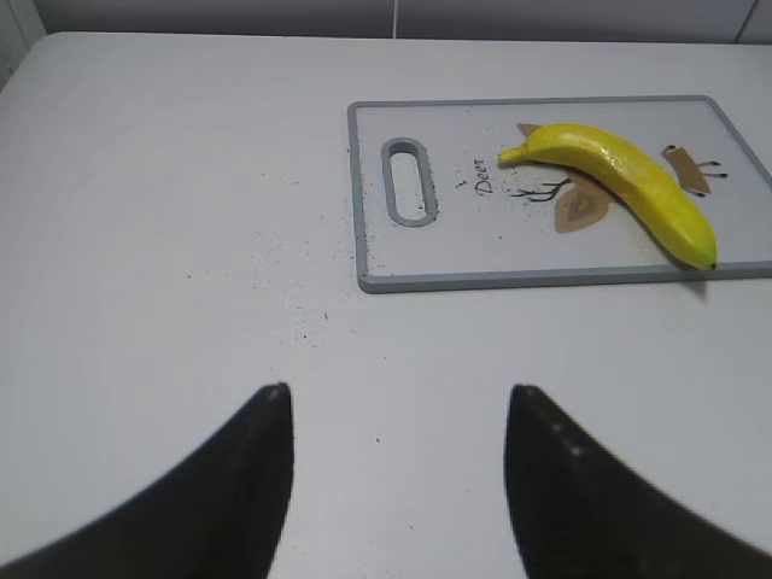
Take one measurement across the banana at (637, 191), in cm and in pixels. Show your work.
Physical size ≈ 16.5 cm
Opposite edges: (530, 135), (714, 232)
Apparent size = √((714 - 530)² + (232 - 135)²) = 208 px
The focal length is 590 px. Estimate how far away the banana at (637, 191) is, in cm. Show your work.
Depth = focal length × physical size / apparent size = 590 × 16.5 / 208 = 46.8 cm
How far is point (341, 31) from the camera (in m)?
0.690
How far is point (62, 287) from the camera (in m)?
0.415
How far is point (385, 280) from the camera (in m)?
0.427
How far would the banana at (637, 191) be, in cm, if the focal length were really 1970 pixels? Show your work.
Depth = focal length × physical size / apparent size = 1970 × 16.5 / 208 = 156.3 cm
